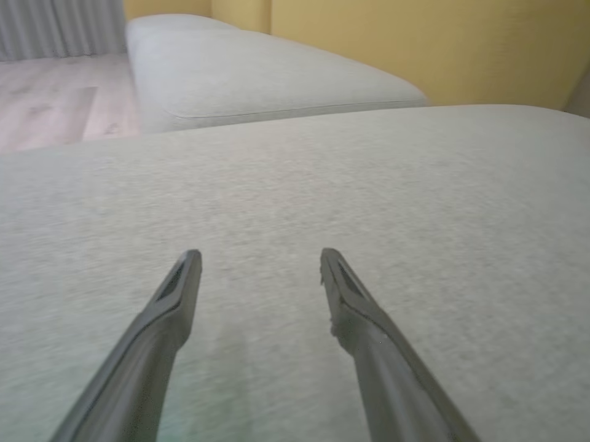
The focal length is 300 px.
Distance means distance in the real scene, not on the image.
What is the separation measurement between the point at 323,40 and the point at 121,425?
1.169m

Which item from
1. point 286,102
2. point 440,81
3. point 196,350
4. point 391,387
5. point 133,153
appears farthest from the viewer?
point 440,81

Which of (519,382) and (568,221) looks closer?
(519,382)

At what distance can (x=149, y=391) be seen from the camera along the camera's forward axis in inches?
2.45

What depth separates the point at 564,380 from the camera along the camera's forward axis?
0.361ft

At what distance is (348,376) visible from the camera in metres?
0.100

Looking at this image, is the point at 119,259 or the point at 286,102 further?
the point at 286,102

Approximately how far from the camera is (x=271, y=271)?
0.434 feet

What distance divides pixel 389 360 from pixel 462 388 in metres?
0.057

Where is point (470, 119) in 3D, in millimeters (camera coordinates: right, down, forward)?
(193, -112, 357)

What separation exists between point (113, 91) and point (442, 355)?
2.116 m

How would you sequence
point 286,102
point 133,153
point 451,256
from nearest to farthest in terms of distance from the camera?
point 451,256, point 133,153, point 286,102

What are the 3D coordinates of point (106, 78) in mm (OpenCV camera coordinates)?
(-1288, -988, 1951)

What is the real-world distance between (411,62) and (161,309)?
815mm

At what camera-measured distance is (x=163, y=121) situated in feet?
1.577

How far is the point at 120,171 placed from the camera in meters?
0.197

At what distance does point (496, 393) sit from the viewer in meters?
0.103

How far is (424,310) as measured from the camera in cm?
12.5

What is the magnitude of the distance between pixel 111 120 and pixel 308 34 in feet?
3.092

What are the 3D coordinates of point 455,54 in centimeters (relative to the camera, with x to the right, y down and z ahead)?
(31.3, -32.7, 63.4)

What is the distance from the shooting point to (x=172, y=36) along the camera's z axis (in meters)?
0.974

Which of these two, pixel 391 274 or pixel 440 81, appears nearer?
pixel 391 274

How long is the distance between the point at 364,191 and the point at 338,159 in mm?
46
